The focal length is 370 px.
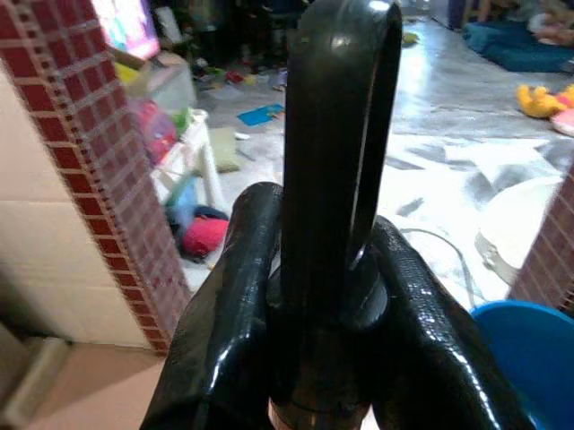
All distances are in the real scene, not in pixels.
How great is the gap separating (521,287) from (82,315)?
109.5 cm

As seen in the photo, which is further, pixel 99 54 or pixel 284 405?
pixel 99 54

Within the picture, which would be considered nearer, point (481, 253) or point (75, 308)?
point (75, 308)

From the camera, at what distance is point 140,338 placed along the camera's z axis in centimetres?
93.7

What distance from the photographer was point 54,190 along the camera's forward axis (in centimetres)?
66.8

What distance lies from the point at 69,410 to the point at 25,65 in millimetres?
781

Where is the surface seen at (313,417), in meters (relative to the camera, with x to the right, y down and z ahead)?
(0.005, 0.040, 0.070)

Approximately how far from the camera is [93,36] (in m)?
0.633

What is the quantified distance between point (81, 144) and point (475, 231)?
3.928 feet

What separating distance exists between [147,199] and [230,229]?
0.794 metres

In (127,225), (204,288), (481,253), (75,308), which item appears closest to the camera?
(204,288)

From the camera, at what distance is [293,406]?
0.071 metres

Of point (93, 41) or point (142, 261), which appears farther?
point (142, 261)

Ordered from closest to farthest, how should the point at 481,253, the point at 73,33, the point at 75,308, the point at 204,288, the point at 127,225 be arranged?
1. the point at 204,288
2. the point at 73,33
3. the point at 127,225
4. the point at 75,308
5. the point at 481,253

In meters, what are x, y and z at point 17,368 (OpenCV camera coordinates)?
(-0.643, 0.375, 0.865)

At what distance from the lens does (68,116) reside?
22.62 inches

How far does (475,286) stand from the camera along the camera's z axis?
1.070 m

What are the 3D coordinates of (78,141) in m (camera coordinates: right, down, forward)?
(-0.345, -0.117, 0.599)

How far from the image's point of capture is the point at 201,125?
1223 mm

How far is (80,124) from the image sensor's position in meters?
0.599

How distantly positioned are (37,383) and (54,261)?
1.081 feet

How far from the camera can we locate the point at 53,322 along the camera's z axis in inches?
38.02
